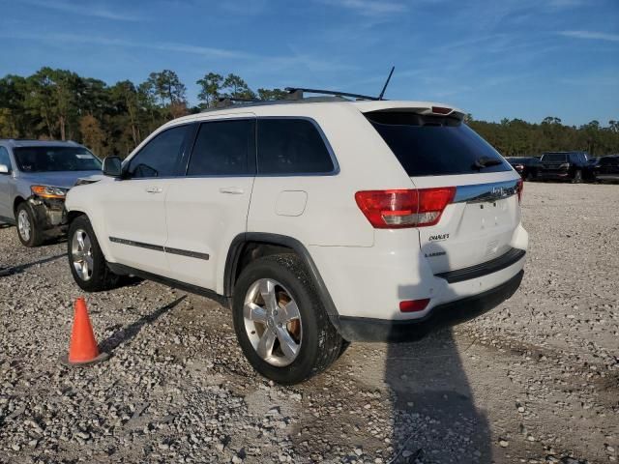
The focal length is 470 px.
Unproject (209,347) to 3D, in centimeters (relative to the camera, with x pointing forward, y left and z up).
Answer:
(388, 82, -95)

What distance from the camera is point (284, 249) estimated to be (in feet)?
10.3

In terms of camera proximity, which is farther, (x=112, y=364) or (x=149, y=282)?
(x=149, y=282)

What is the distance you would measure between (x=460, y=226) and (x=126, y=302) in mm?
3712

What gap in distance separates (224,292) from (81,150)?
22.5 feet

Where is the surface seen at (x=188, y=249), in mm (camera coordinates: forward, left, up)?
(3799, 979, -144)

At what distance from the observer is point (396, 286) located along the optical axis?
2615mm

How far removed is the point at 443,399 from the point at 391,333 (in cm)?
71

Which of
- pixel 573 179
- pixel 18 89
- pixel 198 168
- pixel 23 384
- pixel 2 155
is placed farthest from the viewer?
pixel 18 89

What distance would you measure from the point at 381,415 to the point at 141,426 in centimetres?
143

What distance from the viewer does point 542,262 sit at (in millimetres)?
6473

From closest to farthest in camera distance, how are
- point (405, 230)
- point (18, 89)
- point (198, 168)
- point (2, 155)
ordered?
point (405, 230) → point (198, 168) → point (2, 155) → point (18, 89)

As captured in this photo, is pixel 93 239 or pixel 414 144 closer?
pixel 414 144

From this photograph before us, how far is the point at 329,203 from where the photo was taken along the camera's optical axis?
2.79m

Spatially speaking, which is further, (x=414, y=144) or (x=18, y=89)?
(x=18, y=89)

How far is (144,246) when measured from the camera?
4.32 meters

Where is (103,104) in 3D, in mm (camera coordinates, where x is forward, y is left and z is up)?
(76812, 33681, 20745)

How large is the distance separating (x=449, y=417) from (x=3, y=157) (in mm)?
8894

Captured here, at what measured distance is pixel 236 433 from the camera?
106 inches

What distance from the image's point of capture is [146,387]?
3.23 meters

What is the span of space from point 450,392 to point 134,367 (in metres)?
2.27

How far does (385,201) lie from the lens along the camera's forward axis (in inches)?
103

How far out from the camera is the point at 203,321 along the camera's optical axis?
4.45 meters
